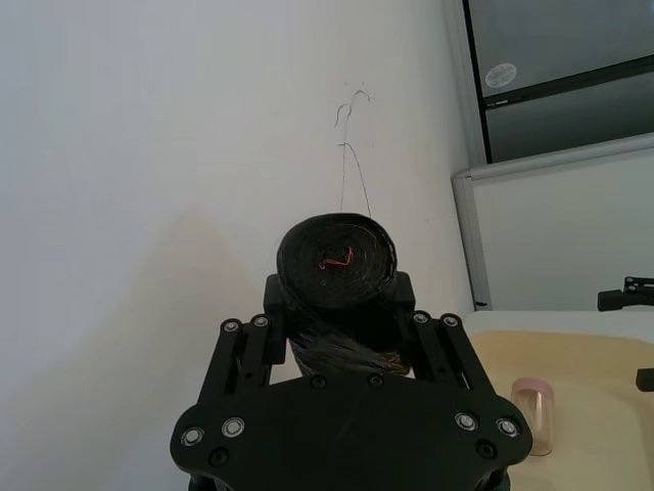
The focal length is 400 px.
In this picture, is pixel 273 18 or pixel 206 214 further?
pixel 273 18

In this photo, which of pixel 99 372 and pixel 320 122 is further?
pixel 320 122

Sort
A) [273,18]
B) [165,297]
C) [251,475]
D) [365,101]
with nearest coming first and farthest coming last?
1. [251,475]
2. [165,297]
3. [273,18]
4. [365,101]

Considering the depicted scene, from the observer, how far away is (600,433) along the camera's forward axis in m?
0.484

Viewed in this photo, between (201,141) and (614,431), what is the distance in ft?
1.876

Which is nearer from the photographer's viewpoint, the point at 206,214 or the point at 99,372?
the point at 99,372

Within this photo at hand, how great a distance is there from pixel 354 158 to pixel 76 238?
28.7cm

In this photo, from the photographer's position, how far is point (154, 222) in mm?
177

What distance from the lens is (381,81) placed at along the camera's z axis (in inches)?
19.10

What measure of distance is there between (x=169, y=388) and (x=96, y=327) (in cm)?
4.8

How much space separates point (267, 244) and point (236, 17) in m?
0.136

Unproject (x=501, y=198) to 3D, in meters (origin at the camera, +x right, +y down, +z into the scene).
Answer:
(0.393, -0.108, 0.899)

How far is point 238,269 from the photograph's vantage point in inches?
9.09

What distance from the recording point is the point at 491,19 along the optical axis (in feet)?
3.345

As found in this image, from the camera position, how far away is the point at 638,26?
0.920 metres

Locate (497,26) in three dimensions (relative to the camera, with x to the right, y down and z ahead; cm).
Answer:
(43.7, -56.4, 101.8)

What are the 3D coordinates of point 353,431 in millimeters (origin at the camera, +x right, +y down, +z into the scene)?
(6, 44, 97)

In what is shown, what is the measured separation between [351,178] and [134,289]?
0.258 m

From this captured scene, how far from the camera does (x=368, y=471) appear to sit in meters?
0.088

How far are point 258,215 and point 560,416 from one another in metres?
0.500

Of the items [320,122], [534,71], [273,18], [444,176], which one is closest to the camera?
[273,18]

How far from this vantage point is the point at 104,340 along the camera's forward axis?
153 millimetres

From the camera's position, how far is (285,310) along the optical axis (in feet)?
0.524
